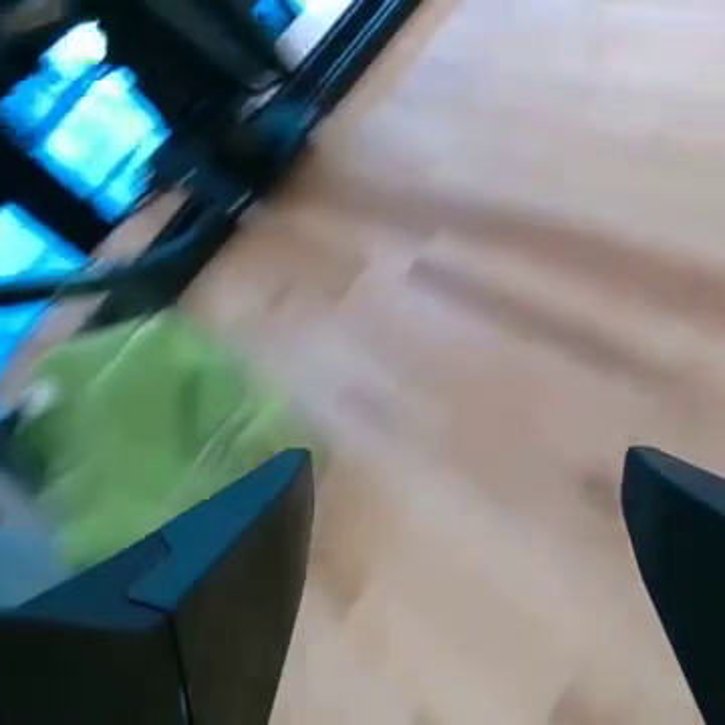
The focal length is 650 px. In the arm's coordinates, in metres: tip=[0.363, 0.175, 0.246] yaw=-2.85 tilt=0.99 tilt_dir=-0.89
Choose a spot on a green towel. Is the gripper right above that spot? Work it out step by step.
Green towel: pixel (154, 421)
Spot straight below the gripper: (712, 647)
Gap right in the picture: about -0.291 m
Gap up in the picture: about 0.137 m
Picture right, in the arm's axes = (cos(yaw), sin(yaw)) = (cos(-2.85), sin(-2.85)) = (-0.958, -0.287)
Picture up, in the arm's axes = (-sin(yaw), cos(yaw)) = (0.287, -0.958)
Move = gap right * picture right + gap up * picture up = -0.291 * (-0.958, -0.287) + 0.137 * (0.287, -0.958) = (0.318, -0.048) m
Target = tip + move = (0.363, 0.175) + (0.318, -0.048) = (0.681, 0.127) m
Length of the move = sqrt(0.318^2 + (-0.048)^2) = 0.322 m
Lined up (within 0.02 m)? 0.322 >= 0.02, so no
